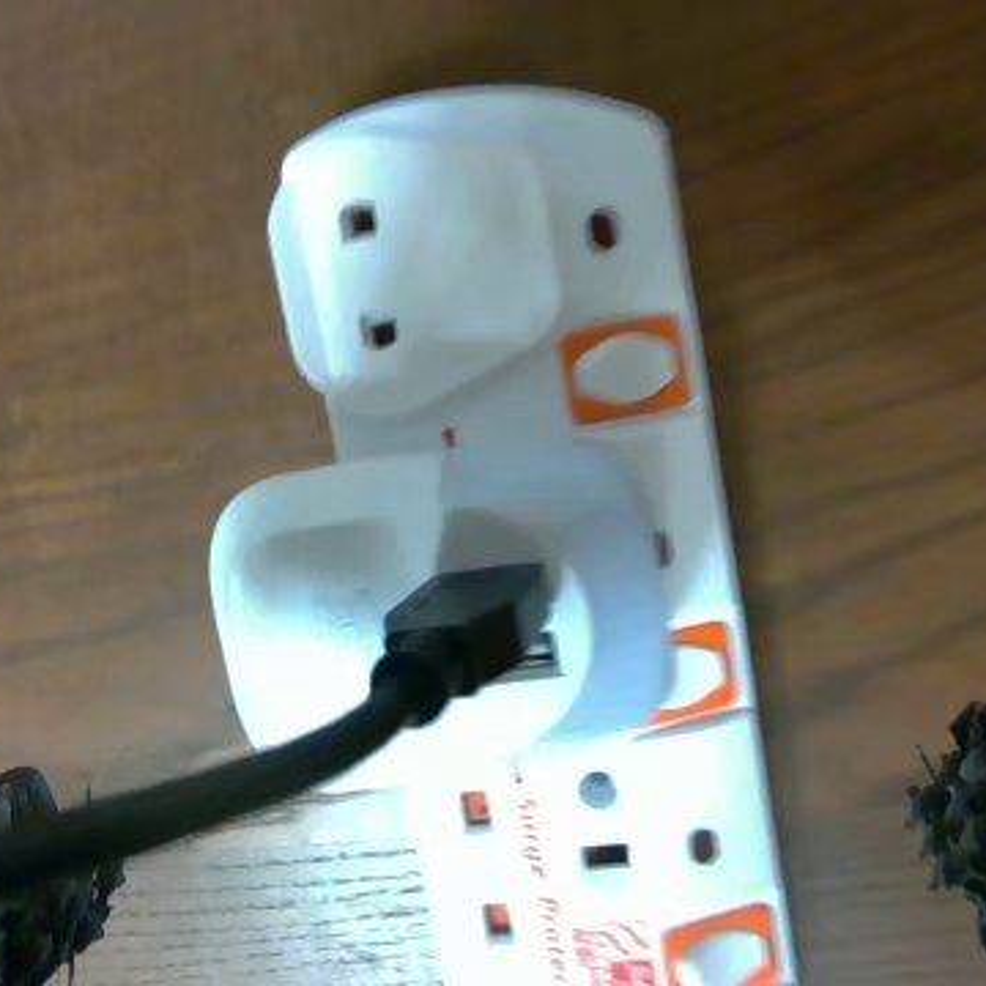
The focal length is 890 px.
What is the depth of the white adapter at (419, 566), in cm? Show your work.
Physical span ≈ 8.5 cm
Endpoints: (216, 599), (727, 518)
Apparent span = √((727 - 216)² + (599 - 518)²) = 517 px
Depth = focal length · physical span / apparent span = 890 · 8.5 / 517 = 14.6 cm
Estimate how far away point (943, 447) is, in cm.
16.5
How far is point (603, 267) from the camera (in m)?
0.146
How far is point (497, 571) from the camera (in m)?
0.119
